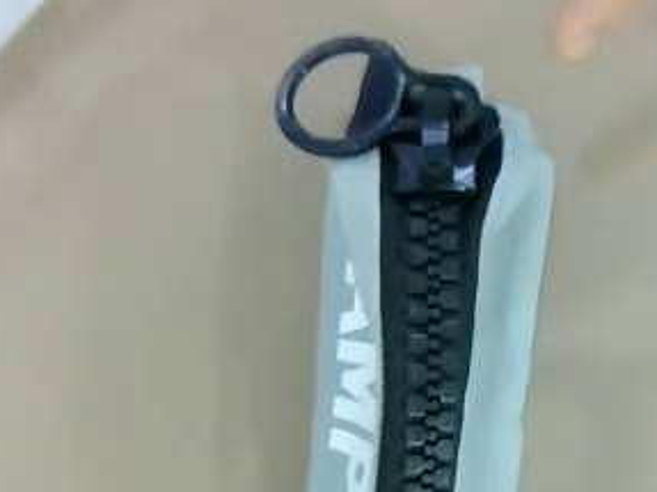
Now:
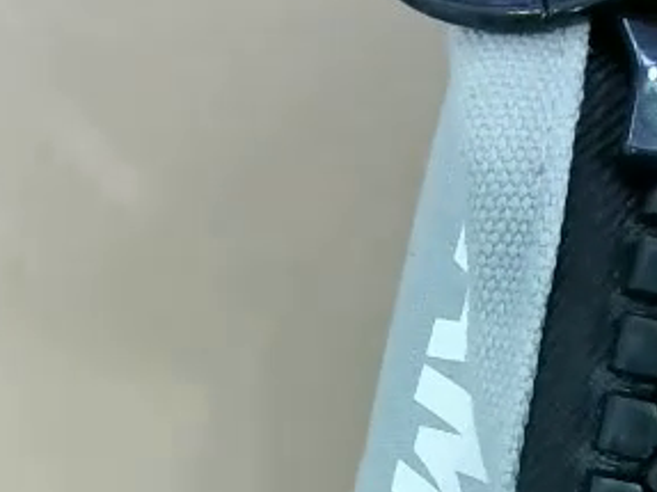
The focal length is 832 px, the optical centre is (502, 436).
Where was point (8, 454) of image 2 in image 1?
[84, 467]
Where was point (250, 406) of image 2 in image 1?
[242, 398]
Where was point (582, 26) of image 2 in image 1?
[376, 148]
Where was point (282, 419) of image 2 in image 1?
[263, 402]
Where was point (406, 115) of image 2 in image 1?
[307, 217]
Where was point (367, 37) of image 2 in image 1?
[279, 178]
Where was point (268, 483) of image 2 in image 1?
[259, 445]
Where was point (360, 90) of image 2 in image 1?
[280, 207]
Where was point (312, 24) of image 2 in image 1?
[248, 175]
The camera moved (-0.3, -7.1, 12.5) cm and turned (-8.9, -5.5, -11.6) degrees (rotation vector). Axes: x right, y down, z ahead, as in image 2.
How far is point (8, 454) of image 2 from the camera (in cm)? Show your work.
In image 1: (84, 467)
Lens distortion: too large to triangulate
Depth: about 19.1 cm
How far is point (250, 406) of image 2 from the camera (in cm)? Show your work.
In image 1: (242, 398)
Lens distortion: too large to triangulate
Depth: about 18.1 cm
